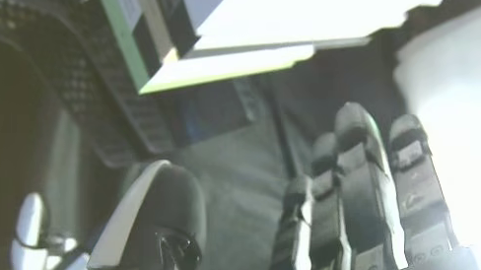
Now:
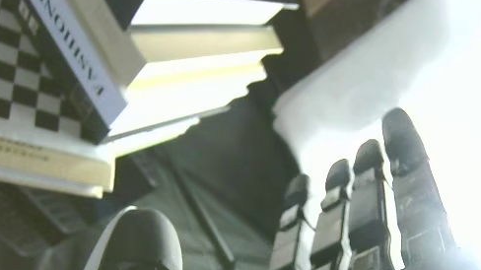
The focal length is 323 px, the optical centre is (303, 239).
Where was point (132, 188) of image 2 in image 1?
[229, 118]
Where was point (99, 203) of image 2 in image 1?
[192, 126]
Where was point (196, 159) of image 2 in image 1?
[299, 96]
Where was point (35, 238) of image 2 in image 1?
[124, 151]
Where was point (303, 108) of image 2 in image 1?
[440, 57]
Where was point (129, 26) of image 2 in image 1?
out of view
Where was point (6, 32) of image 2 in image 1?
out of view
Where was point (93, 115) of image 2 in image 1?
[183, 10]
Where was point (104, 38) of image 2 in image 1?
out of view
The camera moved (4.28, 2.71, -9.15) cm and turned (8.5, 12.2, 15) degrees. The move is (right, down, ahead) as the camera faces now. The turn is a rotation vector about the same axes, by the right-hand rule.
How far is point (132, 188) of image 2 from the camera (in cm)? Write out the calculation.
Match in image 1: (229, 118)
Lens distortion: small
With the camera's turn undone = (229, 118) rotated by (-8.5, -12.2, -15) degrees = (132, 195)
Disparity in y = 195 - 188 = 7 px, too small to triangulate
Depth by eye ≈ 64.4 cm
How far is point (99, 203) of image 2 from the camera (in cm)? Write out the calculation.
Match in image 1: (192, 126)
Lens distortion: small
With the camera's turn undone = (192, 126) rotated by (-8.5, -12.2, -15) degrees = (92, 212)
Disparity in y = 212 - 203 = 9 px, too small to triangulate
Depth by eye ≈ 64.5 cm
